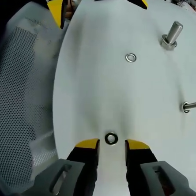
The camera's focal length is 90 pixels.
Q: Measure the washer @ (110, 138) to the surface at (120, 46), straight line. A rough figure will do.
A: 157mm.
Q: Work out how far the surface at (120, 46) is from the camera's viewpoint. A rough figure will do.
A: 151mm.
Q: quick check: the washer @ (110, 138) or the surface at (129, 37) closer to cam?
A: The washer @ (110, 138).
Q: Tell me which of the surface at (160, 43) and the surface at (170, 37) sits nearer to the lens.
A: The surface at (170, 37).
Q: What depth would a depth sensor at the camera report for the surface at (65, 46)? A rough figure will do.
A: 179mm.
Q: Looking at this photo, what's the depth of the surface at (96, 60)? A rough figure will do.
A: 155mm.
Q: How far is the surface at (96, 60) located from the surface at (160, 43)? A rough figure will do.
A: 138mm.
